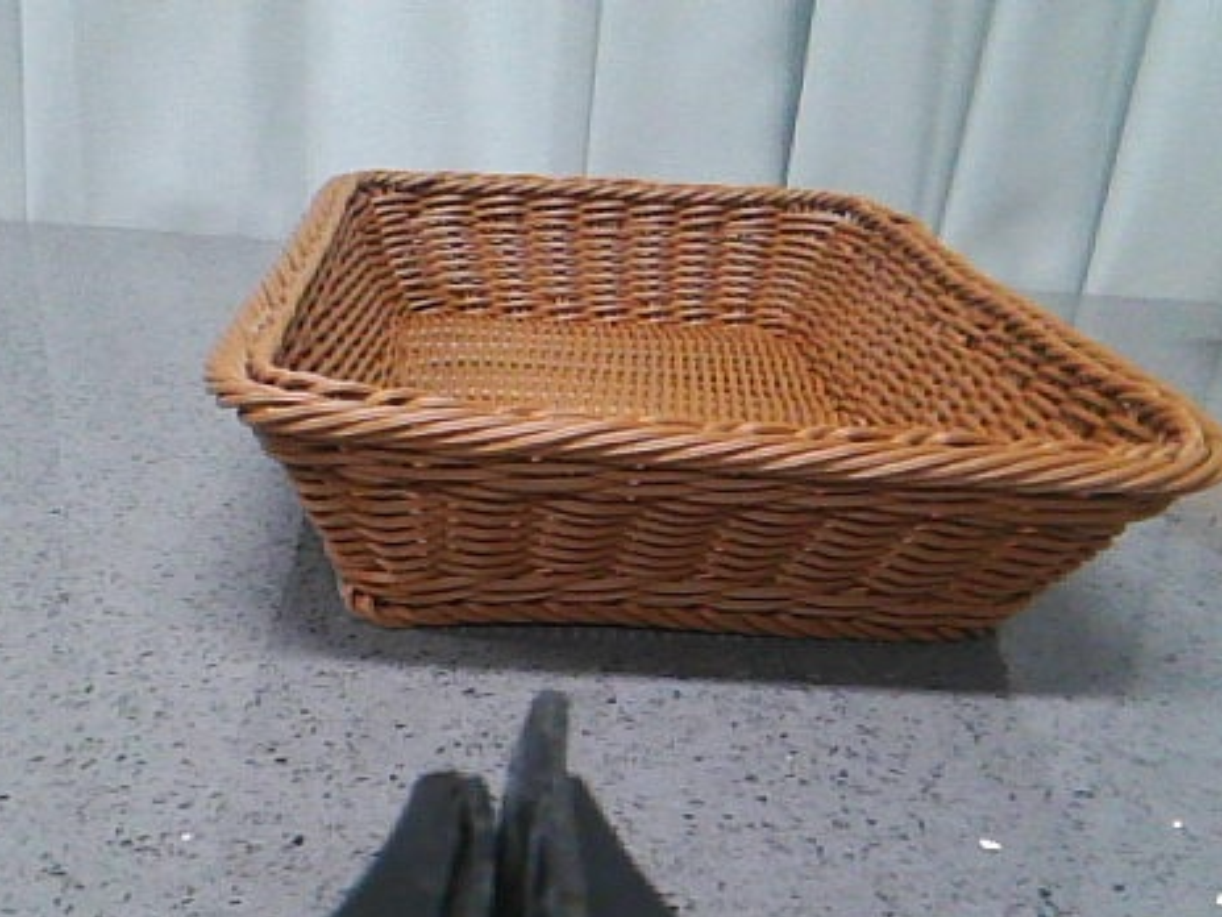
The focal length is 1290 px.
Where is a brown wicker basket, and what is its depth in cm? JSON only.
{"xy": [696, 396], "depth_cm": 49.0}
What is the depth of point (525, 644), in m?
0.325
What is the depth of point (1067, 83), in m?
0.736
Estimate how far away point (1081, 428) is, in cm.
35.6
